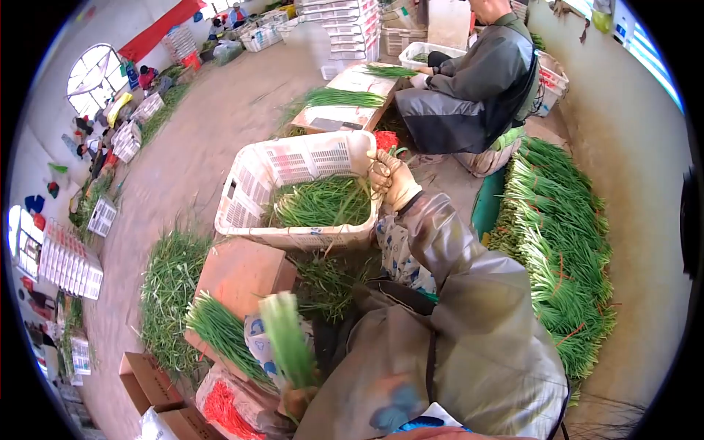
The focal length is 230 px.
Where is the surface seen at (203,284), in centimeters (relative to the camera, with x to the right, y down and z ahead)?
(-63.8, 26.0, 76.9)

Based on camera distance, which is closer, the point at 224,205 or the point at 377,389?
the point at 377,389

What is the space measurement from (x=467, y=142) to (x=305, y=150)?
0.776 m

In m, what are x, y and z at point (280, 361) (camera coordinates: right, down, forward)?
(-0.152, 0.281, 0.376)

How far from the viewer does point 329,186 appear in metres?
1.169

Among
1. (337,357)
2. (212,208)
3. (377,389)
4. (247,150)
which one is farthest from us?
(212,208)

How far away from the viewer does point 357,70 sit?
1.236 metres

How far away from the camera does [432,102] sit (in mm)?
807

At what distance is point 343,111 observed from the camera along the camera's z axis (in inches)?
42.28

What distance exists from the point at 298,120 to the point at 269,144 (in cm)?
24.1

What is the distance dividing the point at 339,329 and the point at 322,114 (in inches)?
40.02

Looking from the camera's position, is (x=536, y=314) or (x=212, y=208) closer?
(x=536, y=314)

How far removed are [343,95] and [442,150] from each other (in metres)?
0.600

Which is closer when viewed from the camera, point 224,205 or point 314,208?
point 224,205

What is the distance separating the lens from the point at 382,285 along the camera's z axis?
0.628 meters

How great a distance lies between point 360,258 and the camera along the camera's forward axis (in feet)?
3.573

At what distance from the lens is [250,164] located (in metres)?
1.106

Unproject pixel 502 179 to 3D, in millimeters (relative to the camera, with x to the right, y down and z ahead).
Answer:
(903, -269, 1143)

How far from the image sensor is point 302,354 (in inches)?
15.48

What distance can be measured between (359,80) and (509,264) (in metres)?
1.342

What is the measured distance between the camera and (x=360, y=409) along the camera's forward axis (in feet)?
0.623

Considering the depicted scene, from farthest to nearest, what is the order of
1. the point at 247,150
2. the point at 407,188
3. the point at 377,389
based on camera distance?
the point at 247,150 > the point at 407,188 > the point at 377,389

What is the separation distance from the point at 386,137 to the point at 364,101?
0.763 ft
